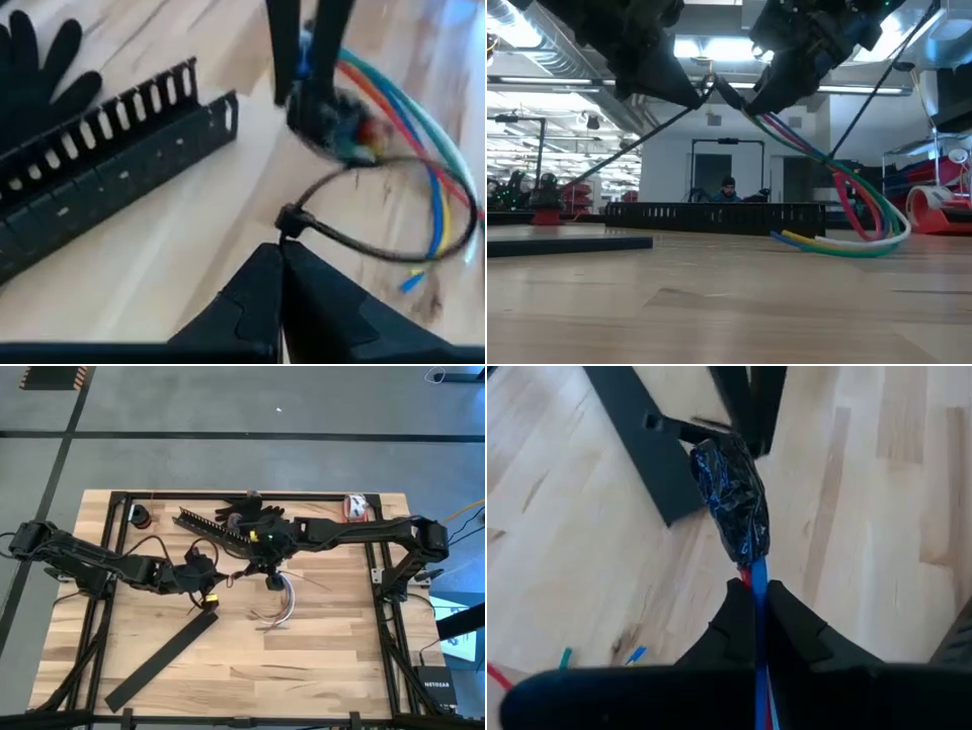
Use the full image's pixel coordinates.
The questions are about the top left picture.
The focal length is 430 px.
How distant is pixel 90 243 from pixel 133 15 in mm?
247

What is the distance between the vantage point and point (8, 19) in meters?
0.387

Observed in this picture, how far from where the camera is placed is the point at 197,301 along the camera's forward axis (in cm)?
25.7

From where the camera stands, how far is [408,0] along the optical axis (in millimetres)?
443

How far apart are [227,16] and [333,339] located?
0.402 metres

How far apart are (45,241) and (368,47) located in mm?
317

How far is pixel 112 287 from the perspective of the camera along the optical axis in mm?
260

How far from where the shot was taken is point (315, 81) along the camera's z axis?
0.152m

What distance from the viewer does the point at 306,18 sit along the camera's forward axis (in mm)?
426

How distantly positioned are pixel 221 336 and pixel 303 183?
0.253 m

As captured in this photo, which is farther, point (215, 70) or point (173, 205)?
point (215, 70)

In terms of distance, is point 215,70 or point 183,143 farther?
point 215,70

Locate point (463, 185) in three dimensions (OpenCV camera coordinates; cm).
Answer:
(15.8, 0.3, 30.9)

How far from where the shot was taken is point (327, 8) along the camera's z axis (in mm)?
142

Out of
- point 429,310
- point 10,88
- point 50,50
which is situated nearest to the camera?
point 429,310

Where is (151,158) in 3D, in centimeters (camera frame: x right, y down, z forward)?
(-5.9, -1.5, 28.1)

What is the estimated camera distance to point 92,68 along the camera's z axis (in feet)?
1.226
